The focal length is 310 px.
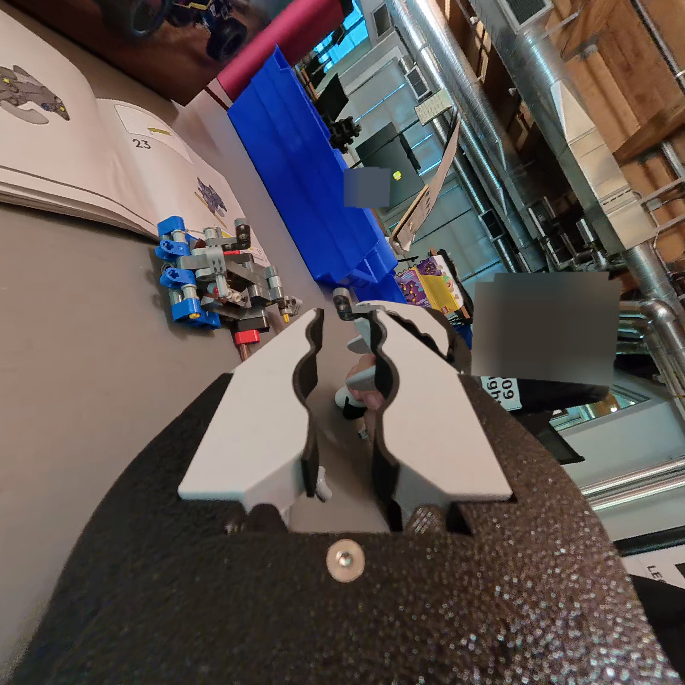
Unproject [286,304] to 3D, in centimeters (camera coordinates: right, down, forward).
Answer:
(-4.3, -2.9, 24.0)

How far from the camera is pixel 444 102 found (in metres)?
3.218

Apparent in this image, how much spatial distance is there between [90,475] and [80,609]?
0.239 feet

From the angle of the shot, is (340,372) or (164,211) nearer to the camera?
(164,211)

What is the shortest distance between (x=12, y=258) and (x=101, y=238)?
0.044 m

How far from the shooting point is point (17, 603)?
0.079 m

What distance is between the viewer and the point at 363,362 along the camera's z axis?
0.270 metres

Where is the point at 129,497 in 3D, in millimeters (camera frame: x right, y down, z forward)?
(-43, 31, 63)

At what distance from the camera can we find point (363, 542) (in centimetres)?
5.2

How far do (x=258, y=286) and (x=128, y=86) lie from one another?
19.9 cm

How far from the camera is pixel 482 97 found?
4787 mm

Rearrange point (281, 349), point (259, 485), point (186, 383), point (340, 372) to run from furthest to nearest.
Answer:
point (340, 372), point (186, 383), point (281, 349), point (259, 485)

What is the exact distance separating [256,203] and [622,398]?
5.136 m

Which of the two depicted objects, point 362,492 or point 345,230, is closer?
point 362,492

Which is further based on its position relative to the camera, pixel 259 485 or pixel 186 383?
pixel 186 383

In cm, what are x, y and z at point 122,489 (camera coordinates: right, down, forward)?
(-4.5, 3.0, 6.4)

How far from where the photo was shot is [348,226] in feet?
1.304

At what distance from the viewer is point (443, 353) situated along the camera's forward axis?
0.696 ft

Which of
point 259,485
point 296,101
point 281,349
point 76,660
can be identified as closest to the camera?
point 76,660

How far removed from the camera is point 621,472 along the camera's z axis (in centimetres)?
310.4

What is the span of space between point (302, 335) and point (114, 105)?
21.7cm

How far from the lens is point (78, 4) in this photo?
0.190 meters

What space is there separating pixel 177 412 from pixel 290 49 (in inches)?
22.20
